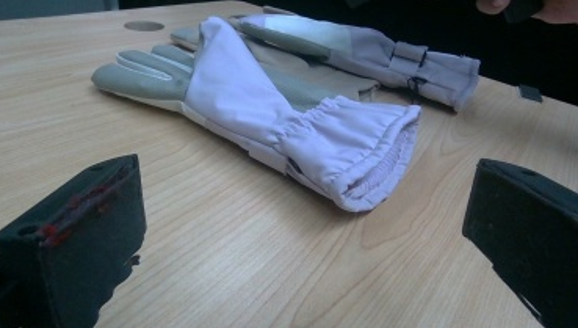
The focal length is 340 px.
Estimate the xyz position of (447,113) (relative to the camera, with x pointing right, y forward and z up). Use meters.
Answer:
(0.149, 0.326, 0.047)

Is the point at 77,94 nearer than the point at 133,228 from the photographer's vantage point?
No

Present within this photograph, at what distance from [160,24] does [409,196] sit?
0.401m

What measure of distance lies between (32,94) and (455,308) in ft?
1.019

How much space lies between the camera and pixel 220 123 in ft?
0.722

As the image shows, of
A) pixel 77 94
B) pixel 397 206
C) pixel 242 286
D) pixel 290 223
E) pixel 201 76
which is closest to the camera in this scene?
pixel 242 286

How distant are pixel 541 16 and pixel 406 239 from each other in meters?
0.225

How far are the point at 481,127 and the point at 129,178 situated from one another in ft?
1.043

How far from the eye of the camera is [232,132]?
0.712ft

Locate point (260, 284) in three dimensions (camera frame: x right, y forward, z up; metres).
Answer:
(-0.012, 0.148, -0.053)

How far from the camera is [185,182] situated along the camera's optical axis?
0.195 metres

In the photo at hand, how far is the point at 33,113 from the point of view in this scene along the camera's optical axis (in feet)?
0.756

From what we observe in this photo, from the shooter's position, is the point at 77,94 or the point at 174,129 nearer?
the point at 174,129

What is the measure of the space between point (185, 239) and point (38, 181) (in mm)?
93

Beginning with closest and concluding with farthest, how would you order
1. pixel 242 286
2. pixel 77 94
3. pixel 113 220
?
pixel 113 220 < pixel 242 286 < pixel 77 94

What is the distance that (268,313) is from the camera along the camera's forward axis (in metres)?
0.138

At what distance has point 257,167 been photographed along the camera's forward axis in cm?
21.8

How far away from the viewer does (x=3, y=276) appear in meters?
0.053

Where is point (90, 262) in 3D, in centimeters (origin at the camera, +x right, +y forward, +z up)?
(-3.8, 6.4, -1.9)

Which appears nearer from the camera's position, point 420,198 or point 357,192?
point 357,192

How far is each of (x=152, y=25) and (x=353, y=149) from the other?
1.236 ft

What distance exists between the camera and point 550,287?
0.071 m

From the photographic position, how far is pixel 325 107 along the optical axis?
0.218 m
